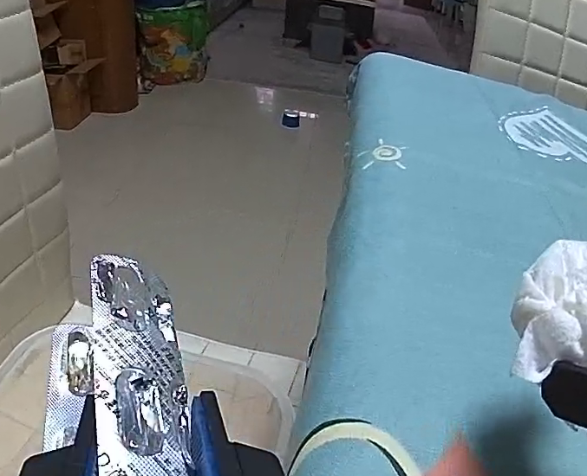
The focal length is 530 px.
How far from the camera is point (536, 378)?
0.142 meters

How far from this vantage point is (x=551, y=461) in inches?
7.58

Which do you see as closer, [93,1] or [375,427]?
[375,427]

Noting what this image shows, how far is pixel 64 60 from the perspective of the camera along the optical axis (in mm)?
1960

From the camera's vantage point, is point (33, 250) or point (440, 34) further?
point (440, 34)

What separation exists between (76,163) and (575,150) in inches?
68.07

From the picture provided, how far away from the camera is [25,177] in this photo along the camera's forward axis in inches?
18.68

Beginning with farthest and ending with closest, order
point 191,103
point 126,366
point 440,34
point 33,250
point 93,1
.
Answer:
point 440,34 → point 191,103 → point 93,1 → point 33,250 → point 126,366

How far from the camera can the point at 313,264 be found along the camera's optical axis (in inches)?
60.44

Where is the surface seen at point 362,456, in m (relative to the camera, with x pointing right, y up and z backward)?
(0.029, -0.079, -0.187)

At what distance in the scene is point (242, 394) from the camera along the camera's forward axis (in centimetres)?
39.7

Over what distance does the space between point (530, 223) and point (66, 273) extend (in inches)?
19.83

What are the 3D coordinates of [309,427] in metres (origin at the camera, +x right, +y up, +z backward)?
(0.009, -0.076, -0.209)

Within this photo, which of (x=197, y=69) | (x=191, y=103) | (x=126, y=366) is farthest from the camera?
(x=197, y=69)

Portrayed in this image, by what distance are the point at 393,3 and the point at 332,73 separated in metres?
2.711

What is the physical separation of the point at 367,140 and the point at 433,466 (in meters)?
0.287

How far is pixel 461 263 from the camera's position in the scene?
0.969 ft

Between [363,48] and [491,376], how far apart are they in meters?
3.196

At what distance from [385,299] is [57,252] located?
432mm

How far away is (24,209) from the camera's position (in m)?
0.485

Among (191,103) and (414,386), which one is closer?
(414,386)

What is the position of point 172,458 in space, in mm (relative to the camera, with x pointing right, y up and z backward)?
(-24, -46, -103)

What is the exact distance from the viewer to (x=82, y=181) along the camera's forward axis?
1734mm
